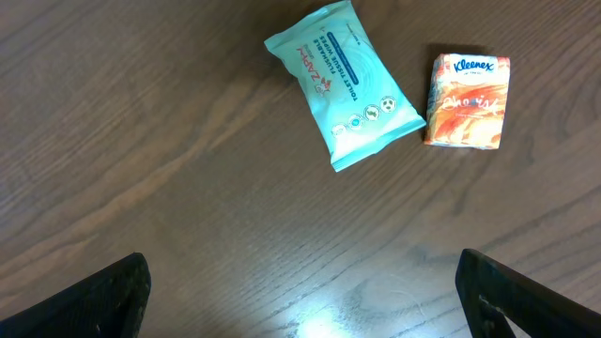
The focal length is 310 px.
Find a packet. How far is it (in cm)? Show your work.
Location: (470, 76)
Opposite edges: (464, 145), (471, 55)
Apparent size = √((471 − 464)² + (145 − 55)²) = 90 px
Real size ≈ 7.1 cm
Distance from the camera = focal length × real size / apparent size = 310 × 7.1 / 90 = 24.5 cm
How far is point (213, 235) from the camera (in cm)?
28.7
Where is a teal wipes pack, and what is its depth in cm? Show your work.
Location: (363, 113)
Opposite edges: (309, 102), (380, 62)
Apparent size = √((380 − 309)² + (102 − 62)²) = 81 px
Real size ≈ 6.7 cm
Distance from the camera = focal length × real size / apparent size = 310 × 6.7 / 81 = 25.6 cm
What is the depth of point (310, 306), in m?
0.28
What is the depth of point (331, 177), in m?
0.28
